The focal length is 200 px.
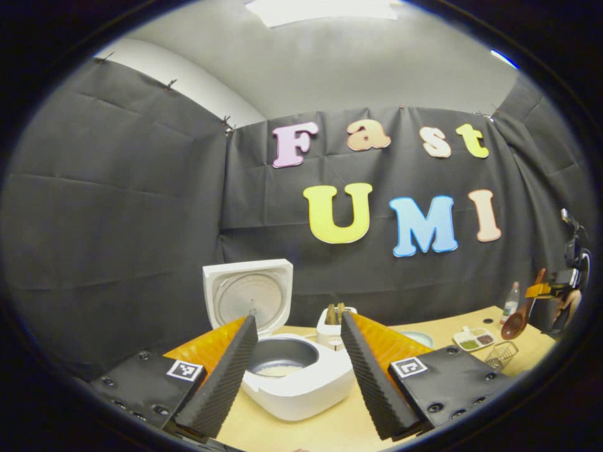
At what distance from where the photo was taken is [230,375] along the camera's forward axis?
7.3cm

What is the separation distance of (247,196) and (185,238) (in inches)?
18.34

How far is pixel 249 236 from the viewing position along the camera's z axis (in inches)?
43.99

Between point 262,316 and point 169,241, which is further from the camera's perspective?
point 169,241

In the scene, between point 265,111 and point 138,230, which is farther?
point 265,111

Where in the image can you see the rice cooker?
(299,376)

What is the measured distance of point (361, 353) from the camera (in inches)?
3.46

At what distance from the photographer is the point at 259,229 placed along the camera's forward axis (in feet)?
3.637

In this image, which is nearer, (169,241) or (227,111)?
(169,241)

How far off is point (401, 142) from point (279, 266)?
100.0cm

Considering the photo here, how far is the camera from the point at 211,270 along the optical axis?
427 mm

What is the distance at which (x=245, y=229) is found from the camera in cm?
113.6

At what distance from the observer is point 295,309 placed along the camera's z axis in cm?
97.0

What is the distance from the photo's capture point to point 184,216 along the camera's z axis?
3.041ft

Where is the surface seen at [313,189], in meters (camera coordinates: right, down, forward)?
(0.062, -0.218, 1.049)

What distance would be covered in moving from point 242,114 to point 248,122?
17.6 cm

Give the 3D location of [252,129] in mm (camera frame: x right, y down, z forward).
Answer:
(-355, -816, 1304)

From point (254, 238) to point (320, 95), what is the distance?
8.304 feet
